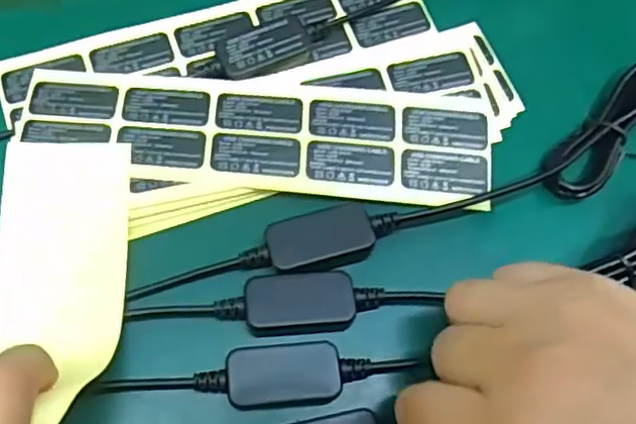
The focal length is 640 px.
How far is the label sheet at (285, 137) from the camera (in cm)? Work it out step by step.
Endpoints: (22, 113), (492, 155)
True span ~ 20.3 cm
Span in pixels = sqrt((492 - 22)**2 + (155 - 113)**2) = 472 px
Depth = focal length * true span / span in pixels = 640 * 20.3 / 472 = 27.5 cm
